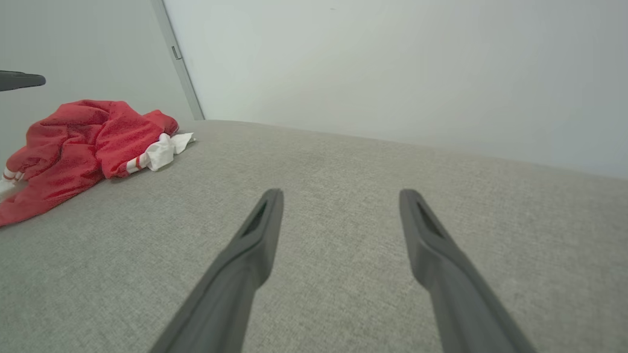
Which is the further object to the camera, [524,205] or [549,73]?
[549,73]

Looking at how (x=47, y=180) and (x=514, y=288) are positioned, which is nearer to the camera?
(x=514, y=288)

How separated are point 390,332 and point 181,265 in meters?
0.152

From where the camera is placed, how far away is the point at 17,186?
14.25 inches

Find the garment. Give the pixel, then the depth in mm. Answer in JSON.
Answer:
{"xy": [74, 148], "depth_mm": 357}

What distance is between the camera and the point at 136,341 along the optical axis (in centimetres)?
16.9

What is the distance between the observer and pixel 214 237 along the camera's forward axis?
0.237 m

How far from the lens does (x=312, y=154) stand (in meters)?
0.356

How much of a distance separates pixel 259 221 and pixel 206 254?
0.486 ft

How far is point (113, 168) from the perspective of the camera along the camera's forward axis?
0.353 metres

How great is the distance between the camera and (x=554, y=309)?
0.140 meters

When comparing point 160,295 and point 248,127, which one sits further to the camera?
point 248,127

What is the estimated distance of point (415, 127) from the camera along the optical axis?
54.2 centimetres

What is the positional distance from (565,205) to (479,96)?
0.955 ft

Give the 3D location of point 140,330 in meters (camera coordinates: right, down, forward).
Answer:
(-0.101, 0.091, 0.175)

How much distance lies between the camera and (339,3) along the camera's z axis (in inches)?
20.81

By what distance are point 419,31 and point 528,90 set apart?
7.50 inches

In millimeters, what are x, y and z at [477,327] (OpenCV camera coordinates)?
(35, 32, 59)
